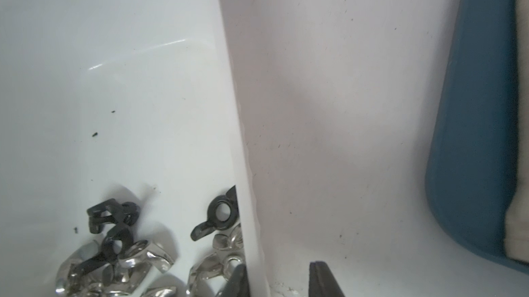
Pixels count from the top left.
Prompt: If the gripper were to line up with the blue tray near (474,105), would it shift left or right?
Response: right

Prompt: How far must the jaws travel forward to reach the level of the blue tray near (474,105)?
Response: around 77 millimetres

Prompt: Gripper vs the blue tray near (474,105) in the camera picture: move up or move down to point straight at it?
Response: up

